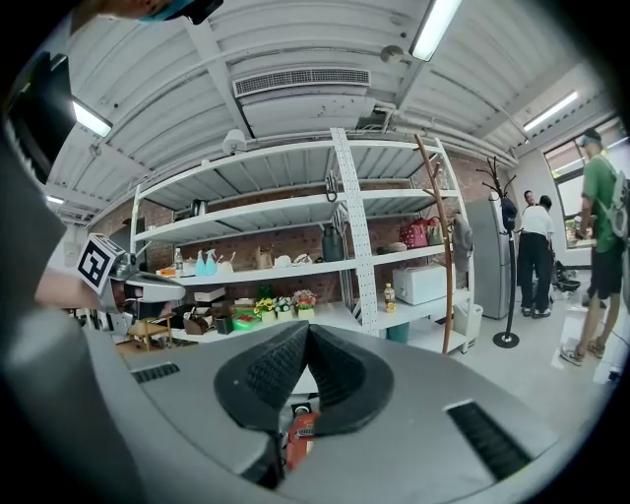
### camera to the spot at pixel [260, 153] distance pls
(A) 0.89 metres (B) 0.27 metres (C) 0.49 metres
A

### Is the camera closer to the spot at pixel [377, 252] than to the spot at pixel [284, 253]?
(A) Yes (B) No
A

### i need the depth for the spot at pixel [418, 165]
(A) 0.63 metres (B) 1.21 metres (C) 2.31 metres (D) 0.33 metres
B

### Need depth of the spot at pixel [381, 168] from the camera.
(A) 1.30 metres (B) 5.58 metres (C) 0.63 metres (D) 2.69 metres
A

### Tell me the distance from the viewpoint to the spot at pixel [261, 138].
(A) 2.20 metres (B) 1.41 metres
B

### Estimate the distance that separates the spot at pixel [261, 138] and the spot at pixel [418, 165].
(A) 1.74 metres (B) 13.39 metres (C) 3.43 metres (D) 6.78 metres
A

### Range to the spot at pixel [321, 310]?
(A) 0.57 metres (B) 1.26 metres
B

